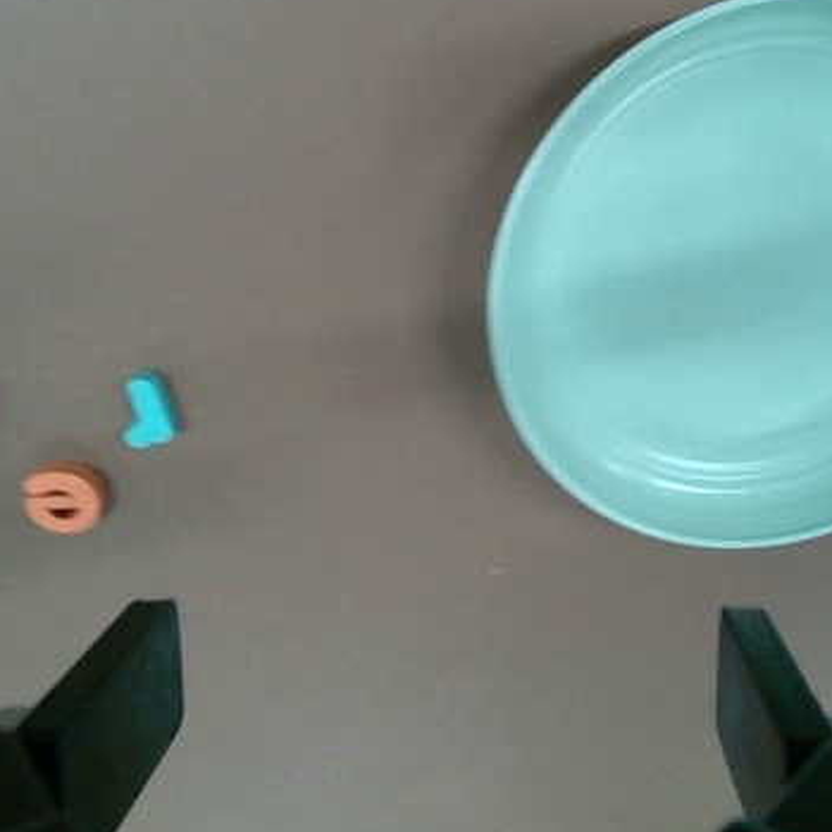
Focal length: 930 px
Input: With depth held fixed, what translation aligns the gripper with the green plate at column 785, row 234 in centimetres?
Output: right 10.6 and up 6.1
Input: How far forward is the green plate at column 785, row 234, measured from the fingertips along where the gripper points in centimetres? Leave out the unit.
Output: 16.6
